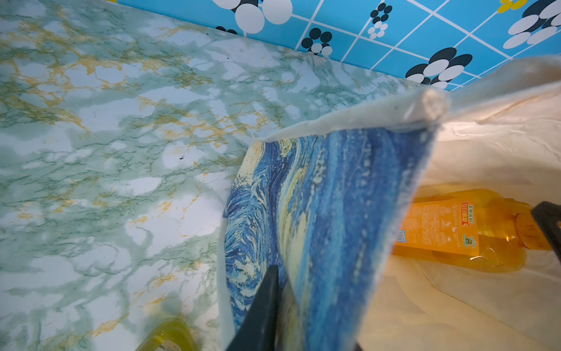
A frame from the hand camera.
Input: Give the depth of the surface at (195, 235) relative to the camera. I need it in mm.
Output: 288
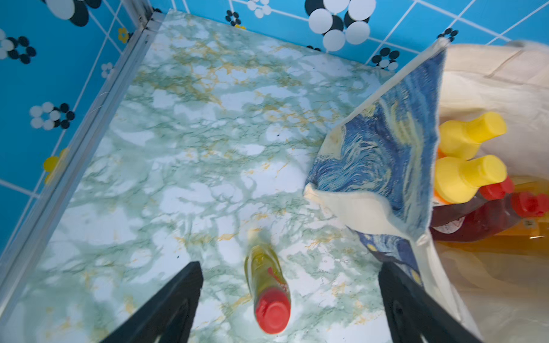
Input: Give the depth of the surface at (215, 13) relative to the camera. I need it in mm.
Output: 470
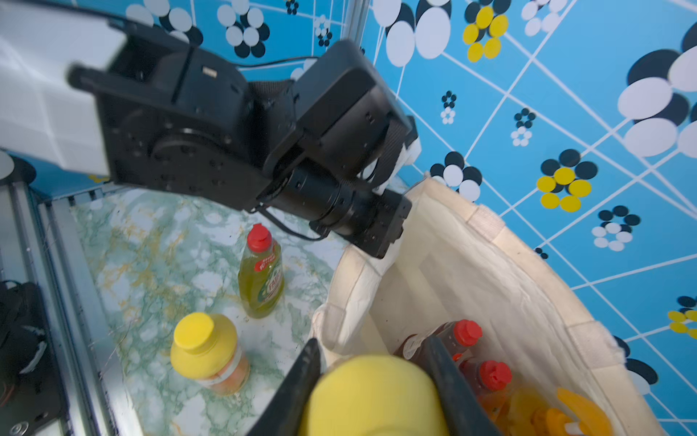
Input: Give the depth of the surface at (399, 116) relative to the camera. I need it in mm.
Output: 159
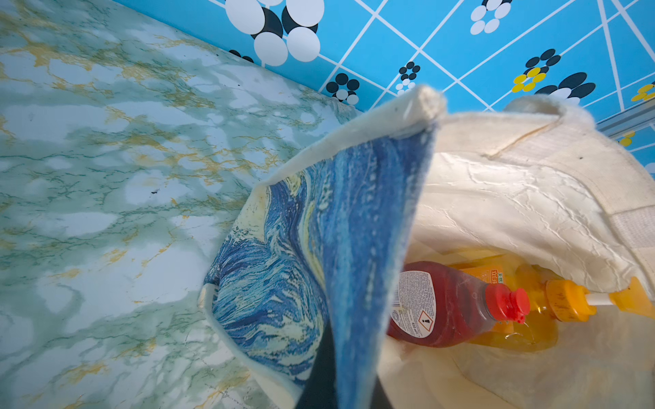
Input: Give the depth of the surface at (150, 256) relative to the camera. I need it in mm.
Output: 244
